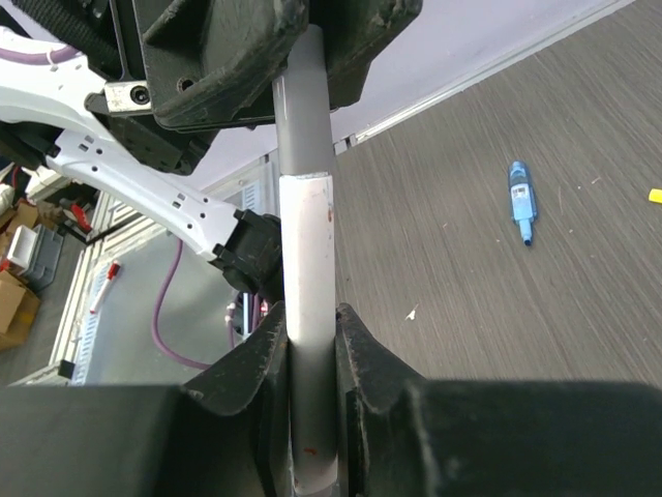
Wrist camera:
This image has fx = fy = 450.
> is point (159, 380) nearer to camera compared to point (591, 117)
no
> Determine whether point (283, 70) or point (581, 236) is closer to the camera. Tell me briefly.
Looking at point (283, 70) and point (581, 236), the camera sits closer to point (283, 70).
> which is nearer, point (206, 253) or point (309, 375)
Tell me briefly.
From the camera's viewpoint, the closer of point (206, 253) and point (309, 375) is point (309, 375).
> Range to point (408, 346)? Use cm. No need to be exact. Tell me briefly.
Point (408, 346) appears at a camera distance of 49 centimetres.
